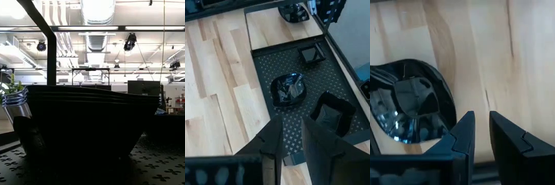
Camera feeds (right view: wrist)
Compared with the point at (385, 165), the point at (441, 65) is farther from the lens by 14.7 cm.
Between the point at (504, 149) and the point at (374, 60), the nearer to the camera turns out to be the point at (504, 149).
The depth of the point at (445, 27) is 17.0 cm.
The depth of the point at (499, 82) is 18.3 cm.
